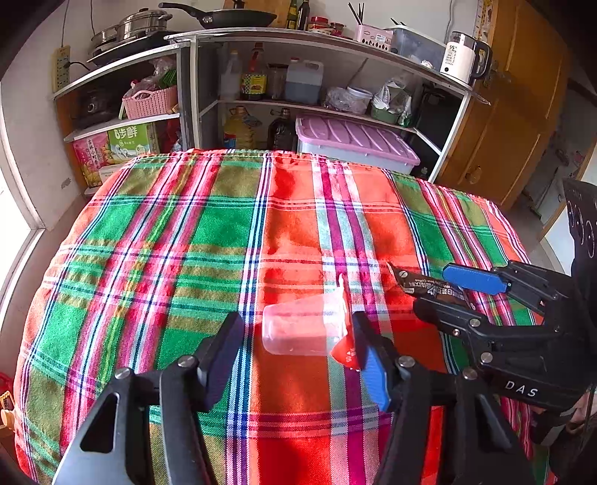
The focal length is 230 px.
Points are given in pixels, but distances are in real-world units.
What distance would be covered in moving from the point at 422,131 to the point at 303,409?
1.25m

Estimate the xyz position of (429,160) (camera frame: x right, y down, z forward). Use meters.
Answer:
(0.626, -0.450, 0.869)

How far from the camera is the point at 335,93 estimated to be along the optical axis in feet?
2.71

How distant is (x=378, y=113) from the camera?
0.87m

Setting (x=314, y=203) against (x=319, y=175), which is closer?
(x=314, y=203)

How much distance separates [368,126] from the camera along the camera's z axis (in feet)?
3.16

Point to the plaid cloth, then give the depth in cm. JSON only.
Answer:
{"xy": [223, 232], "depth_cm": 16.3}

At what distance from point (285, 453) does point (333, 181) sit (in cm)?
21.8

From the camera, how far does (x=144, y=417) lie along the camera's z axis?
0.172 ft

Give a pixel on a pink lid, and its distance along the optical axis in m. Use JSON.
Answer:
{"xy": [353, 137], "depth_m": 0.836}

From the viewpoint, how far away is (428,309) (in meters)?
0.13

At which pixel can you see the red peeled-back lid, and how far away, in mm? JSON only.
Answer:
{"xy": [346, 353], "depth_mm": 110}

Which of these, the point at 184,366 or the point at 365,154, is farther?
the point at 365,154

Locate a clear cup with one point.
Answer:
[302,327]

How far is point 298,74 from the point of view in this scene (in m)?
0.75

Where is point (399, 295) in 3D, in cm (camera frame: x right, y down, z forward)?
(7.1, 2.6, 14.4)

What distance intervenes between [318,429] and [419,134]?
1.22 metres

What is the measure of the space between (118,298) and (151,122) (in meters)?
0.91

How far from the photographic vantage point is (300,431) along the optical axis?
0.288 feet

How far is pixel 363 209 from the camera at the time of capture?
0.631 ft

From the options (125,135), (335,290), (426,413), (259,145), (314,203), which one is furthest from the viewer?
(259,145)
